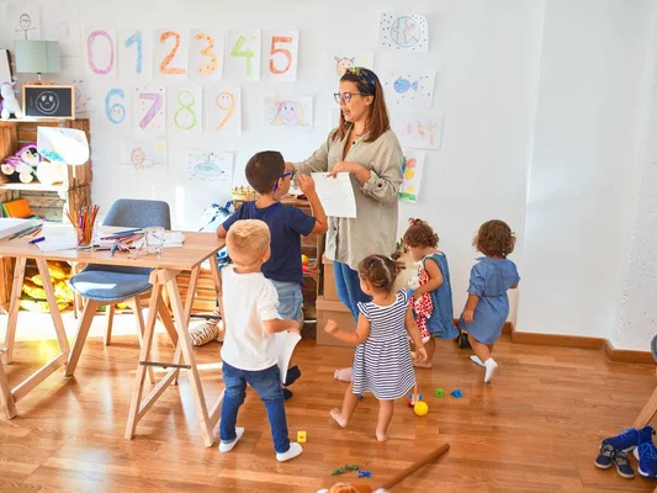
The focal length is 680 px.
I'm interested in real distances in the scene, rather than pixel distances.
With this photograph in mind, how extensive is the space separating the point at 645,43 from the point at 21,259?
3.28 m

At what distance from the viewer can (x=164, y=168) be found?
14.1 feet

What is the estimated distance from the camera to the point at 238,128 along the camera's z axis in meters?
4.14

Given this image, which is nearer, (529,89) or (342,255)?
(342,255)

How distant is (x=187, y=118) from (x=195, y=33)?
507mm

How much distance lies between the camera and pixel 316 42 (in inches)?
156

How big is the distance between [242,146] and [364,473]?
2.31m

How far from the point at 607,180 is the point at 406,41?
1363mm

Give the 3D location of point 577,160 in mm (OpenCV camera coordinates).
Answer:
(1358, -467, 3658)

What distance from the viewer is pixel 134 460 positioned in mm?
2600

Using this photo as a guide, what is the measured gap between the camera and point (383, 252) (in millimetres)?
2917

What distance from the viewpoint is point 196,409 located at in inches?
109

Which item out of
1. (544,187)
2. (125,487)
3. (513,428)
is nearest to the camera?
(125,487)

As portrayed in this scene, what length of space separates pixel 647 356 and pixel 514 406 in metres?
1.02

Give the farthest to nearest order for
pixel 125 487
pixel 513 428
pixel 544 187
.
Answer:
pixel 544 187 > pixel 513 428 > pixel 125 487

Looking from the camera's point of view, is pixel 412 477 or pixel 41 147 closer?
pixel 412 477

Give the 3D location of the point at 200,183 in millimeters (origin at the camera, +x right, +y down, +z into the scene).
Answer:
(-806, -399, 4268)

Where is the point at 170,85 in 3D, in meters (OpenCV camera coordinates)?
(-0.97, -0.99, 4.16)

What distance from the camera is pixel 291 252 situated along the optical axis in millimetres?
2756

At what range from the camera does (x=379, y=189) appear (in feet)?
8.95

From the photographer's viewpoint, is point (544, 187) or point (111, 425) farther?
point (544, 187)

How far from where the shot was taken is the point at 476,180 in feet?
13.1

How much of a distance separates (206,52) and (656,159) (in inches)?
102
